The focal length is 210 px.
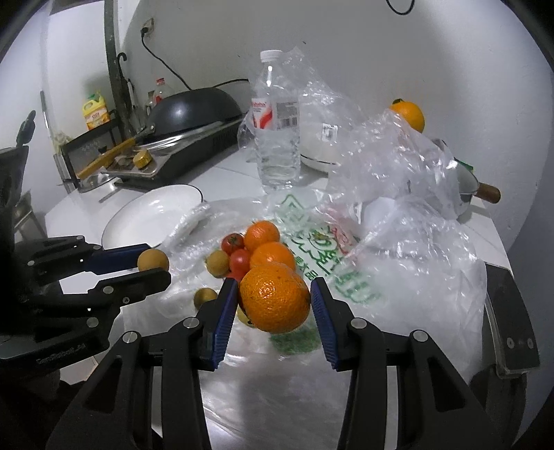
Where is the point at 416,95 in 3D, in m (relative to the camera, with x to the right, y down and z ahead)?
(0.366, -0.336, 0.377)

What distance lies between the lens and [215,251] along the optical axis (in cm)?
22.5

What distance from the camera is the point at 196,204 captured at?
30.2 centimetres

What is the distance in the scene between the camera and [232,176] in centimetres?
42.0

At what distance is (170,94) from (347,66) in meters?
0.636

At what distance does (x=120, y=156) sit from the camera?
44.9cm

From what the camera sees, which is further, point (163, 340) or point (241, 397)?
point (241, 397)

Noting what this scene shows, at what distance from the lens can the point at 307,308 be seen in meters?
0.111

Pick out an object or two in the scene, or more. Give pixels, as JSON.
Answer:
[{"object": "pan handle", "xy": [488, 192]}]

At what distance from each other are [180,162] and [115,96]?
947 mm

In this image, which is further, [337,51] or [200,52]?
[200,52]

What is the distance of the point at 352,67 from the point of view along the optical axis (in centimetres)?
41.9

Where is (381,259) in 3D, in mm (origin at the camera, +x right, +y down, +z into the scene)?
(108, 33, 195)

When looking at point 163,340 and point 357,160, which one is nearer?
point 163,340

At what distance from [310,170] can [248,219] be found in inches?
8.10

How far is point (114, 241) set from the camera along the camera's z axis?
0.868 ft

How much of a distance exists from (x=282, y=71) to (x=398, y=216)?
0.787ft

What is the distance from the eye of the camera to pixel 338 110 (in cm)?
32.5
